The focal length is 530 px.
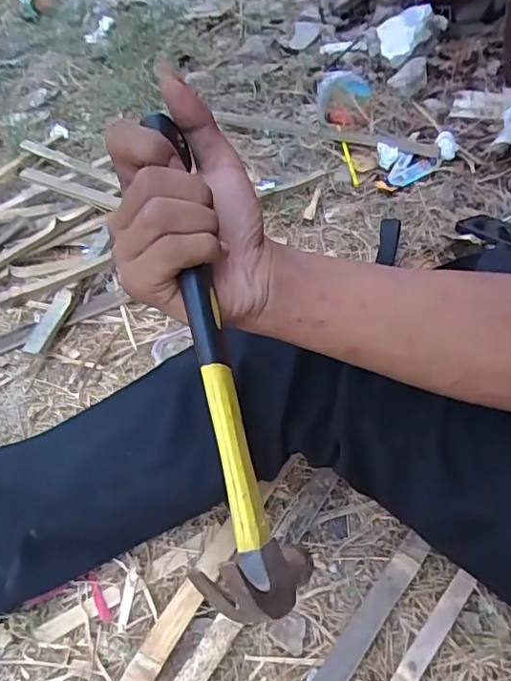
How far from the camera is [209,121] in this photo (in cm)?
29.7

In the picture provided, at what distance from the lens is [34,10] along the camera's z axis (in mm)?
1462

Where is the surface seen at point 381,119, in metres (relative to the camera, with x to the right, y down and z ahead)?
(0.217, -0.379, 0.932)

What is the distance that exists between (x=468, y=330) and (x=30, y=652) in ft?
1.33

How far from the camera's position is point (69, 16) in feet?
4.90

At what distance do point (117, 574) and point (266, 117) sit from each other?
2.702ft

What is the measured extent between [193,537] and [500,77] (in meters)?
1.03

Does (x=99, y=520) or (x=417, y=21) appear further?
(x=417, y=21)

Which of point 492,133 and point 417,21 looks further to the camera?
point 417,21

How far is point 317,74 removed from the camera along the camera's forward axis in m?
1.07

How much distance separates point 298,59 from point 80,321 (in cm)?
79.1

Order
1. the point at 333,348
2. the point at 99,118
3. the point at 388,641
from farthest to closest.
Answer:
1. the point at 99,118
2. the point at 388,641
3. the point at 333,348

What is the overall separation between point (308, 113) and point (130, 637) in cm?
88.0

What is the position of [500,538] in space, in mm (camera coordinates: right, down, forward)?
(167, 136, 361)

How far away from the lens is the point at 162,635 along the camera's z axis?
1.290 feet

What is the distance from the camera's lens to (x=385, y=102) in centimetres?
98.6

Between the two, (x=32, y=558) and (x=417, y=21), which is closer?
(x=32, y=558)

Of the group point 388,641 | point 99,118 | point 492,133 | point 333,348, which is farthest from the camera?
point 99,118

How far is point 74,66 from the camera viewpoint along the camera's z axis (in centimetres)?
122.0

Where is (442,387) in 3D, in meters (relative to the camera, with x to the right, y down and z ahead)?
(0.118, 0.030, 0.336)

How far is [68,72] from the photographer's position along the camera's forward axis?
120.5 cm

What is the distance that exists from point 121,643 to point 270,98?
95.2 centimetres

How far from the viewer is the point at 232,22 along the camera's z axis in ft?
4.31
